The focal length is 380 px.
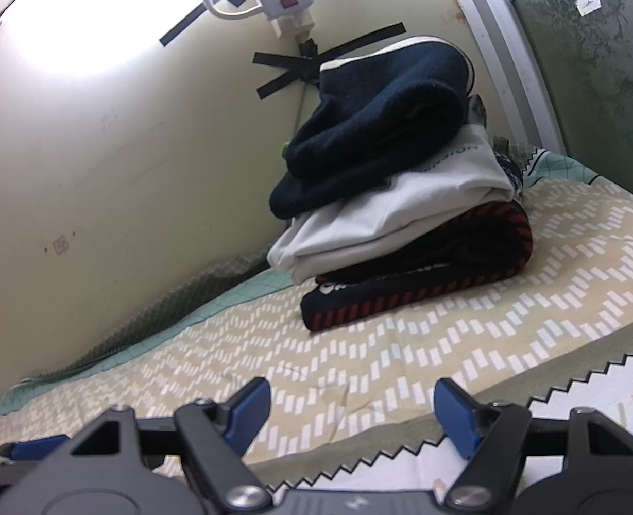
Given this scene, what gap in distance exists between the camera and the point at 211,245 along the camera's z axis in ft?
1.835

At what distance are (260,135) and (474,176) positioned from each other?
0.401 meters

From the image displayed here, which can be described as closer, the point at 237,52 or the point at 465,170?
the point at 465,170

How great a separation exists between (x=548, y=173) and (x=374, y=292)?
304mm

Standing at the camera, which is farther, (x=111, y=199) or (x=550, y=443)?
(x=111, y=199)

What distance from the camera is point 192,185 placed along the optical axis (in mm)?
553

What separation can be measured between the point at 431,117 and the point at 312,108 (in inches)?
14.09

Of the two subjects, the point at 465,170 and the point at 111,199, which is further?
the point at 111,199

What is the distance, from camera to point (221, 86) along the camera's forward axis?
1.780 ft

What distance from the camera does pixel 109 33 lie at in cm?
51.0

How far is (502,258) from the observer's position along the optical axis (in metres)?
0.254

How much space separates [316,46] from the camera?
0.503m

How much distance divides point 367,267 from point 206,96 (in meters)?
0.418

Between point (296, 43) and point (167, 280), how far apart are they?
39.3 centimetres

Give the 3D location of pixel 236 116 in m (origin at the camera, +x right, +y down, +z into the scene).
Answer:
(-0.126, -0.217, 0.556)

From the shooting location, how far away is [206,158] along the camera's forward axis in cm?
55.6

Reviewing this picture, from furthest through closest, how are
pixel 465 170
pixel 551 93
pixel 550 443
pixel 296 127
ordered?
pixel 296 127 > pixel 551 93 > pixel 465 170 > pixel 550 443

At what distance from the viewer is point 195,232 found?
55.4cm

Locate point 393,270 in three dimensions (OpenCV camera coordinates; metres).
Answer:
(0.058, 0.009, 0.286)

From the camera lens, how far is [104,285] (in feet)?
1.709

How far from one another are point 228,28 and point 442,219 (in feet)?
1.605

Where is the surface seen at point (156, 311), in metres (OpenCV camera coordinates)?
(-0.243, 0.076, 0.542)

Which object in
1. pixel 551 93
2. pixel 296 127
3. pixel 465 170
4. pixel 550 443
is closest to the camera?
pixel 550 443
